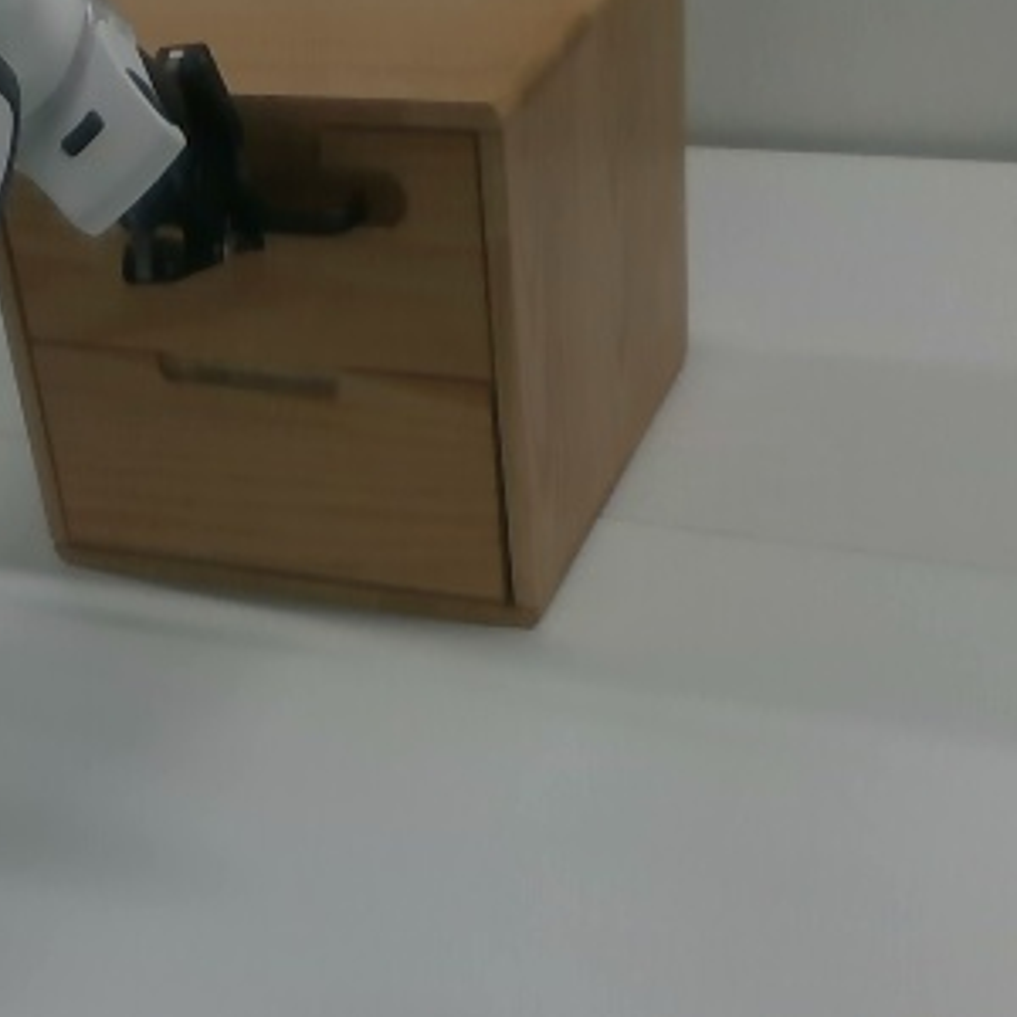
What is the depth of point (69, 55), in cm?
92.8
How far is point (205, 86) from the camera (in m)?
1.079
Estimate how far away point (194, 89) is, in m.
1.081
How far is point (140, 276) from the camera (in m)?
1.056
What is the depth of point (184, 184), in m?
1.049
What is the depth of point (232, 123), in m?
1.099
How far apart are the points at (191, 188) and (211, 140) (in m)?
0.034
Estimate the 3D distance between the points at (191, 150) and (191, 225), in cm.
4.7
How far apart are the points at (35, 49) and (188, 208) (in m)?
0.175
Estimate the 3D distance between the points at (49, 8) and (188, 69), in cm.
17.2
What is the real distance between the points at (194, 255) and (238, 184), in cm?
6.4
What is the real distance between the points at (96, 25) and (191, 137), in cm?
12.3
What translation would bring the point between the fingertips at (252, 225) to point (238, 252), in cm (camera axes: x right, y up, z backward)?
-0.7, -1.9, 2.2
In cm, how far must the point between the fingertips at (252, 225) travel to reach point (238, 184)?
3.7
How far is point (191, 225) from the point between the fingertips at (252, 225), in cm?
5.4
